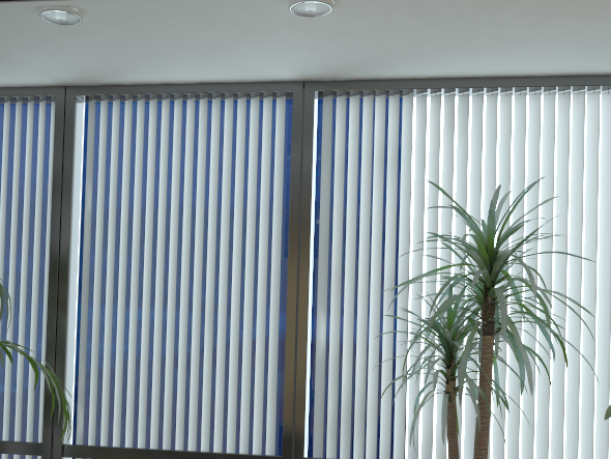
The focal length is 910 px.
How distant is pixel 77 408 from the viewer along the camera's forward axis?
569 centimetres

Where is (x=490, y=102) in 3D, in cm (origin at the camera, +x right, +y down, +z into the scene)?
(109, -75, 558)

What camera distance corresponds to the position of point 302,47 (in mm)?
4981

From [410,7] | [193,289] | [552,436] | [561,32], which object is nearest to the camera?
[410,7]

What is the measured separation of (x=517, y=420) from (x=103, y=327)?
2598mm

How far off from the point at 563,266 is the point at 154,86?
8.82 ft

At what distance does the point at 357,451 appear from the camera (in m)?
5.41

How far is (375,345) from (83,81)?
242 cm

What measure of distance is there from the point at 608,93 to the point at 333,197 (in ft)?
5.52

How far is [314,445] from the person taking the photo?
546 cm

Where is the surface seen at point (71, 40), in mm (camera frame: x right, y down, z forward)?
(-1252, -1006, 4920)

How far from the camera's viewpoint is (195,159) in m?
5.79

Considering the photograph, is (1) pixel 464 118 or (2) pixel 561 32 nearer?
(2) pixel 561 32

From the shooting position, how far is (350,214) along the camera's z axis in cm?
559

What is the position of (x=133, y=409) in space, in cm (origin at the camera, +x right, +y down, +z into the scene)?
(-108, 112, 558)

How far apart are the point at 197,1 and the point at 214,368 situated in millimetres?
2309

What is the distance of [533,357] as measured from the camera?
486cm

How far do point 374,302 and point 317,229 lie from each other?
0.57m

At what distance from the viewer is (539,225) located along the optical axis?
18.0 ft

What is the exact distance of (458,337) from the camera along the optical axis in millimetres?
4594

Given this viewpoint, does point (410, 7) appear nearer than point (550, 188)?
Yes

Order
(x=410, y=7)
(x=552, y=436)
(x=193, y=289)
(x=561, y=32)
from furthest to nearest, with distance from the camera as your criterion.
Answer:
1. (x=193, y=289)
2. (x=552, y=436)
3. (x=561, y=32)
4. (x=410, y=7)

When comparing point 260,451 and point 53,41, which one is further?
point 260,451
